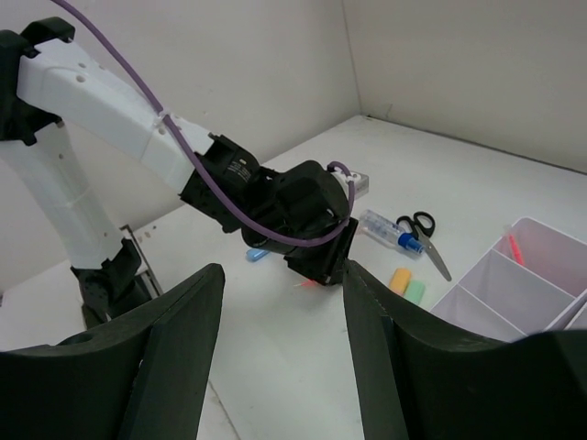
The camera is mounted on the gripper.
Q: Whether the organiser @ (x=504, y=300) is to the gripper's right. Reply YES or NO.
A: YES
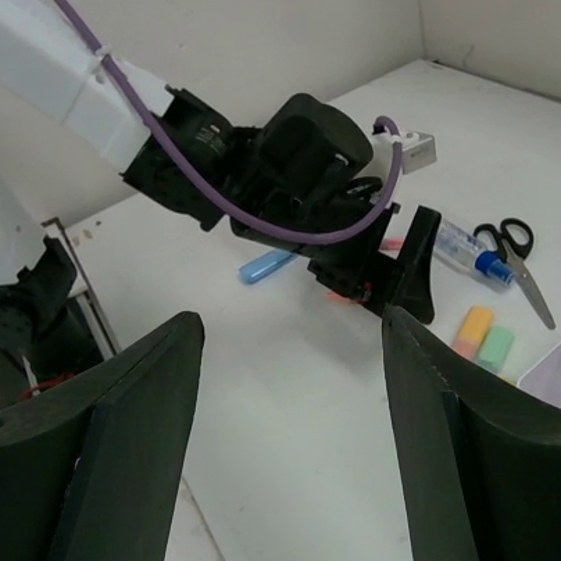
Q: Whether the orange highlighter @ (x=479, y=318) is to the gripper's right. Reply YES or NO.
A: YES
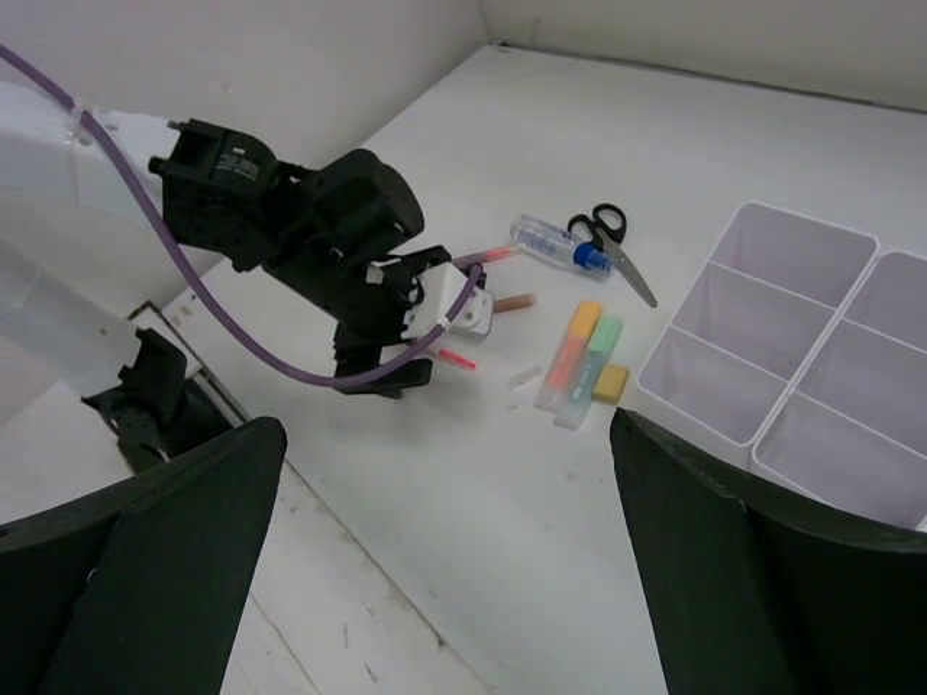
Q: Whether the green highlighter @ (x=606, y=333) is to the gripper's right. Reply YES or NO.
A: YES
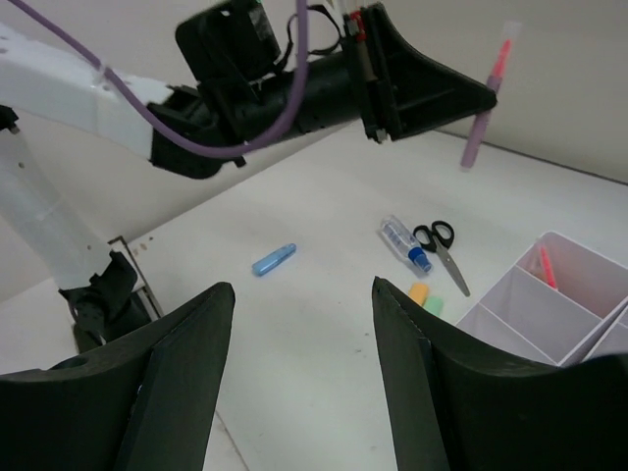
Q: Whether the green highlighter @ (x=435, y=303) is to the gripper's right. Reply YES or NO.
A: YES
